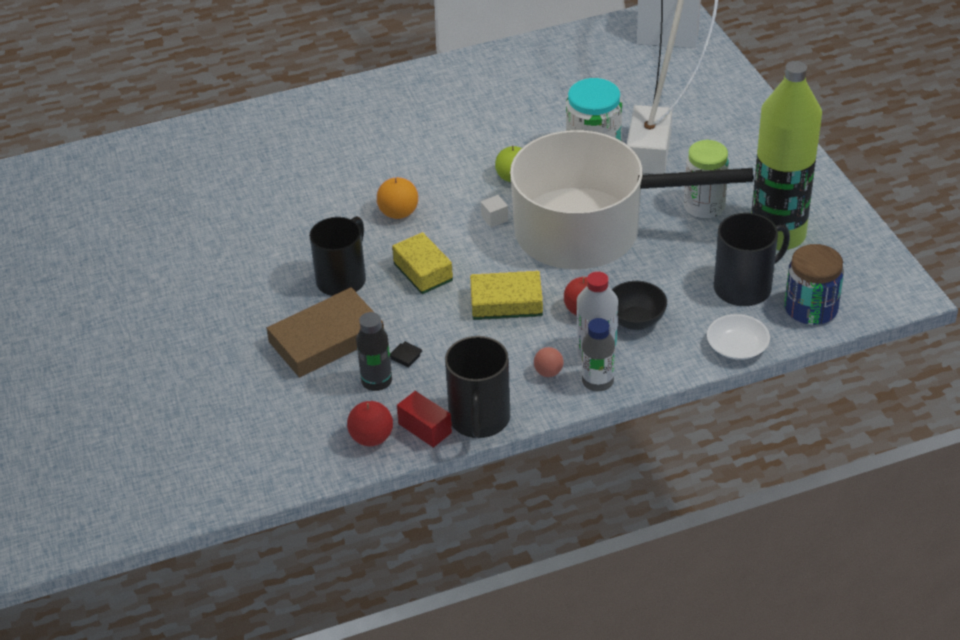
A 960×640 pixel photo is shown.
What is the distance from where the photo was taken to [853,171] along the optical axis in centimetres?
421.0

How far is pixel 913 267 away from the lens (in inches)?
101.90

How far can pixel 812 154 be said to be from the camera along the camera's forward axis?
2515 mm

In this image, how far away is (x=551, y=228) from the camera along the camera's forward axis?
8.413ft

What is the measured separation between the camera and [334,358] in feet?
8.149

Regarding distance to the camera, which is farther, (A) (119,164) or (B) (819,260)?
(A) (119,164)

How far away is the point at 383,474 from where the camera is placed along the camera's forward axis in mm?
2327

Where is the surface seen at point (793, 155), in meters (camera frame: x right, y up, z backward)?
(0.458, 0.240, -2.499)

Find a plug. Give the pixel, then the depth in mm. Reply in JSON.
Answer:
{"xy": [405, 354], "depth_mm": 2479}

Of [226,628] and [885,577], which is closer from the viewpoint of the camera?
[885,577]

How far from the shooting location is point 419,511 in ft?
11.404

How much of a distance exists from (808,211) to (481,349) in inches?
23.17

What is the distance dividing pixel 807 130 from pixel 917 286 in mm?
300

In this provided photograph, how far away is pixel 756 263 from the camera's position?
2482mm

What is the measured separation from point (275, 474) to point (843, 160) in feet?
7.627

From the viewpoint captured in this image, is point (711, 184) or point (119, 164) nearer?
point (711, 184)

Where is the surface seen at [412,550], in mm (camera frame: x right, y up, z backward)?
(-134, -459, -3404)

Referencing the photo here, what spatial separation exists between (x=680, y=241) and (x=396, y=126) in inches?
21.66
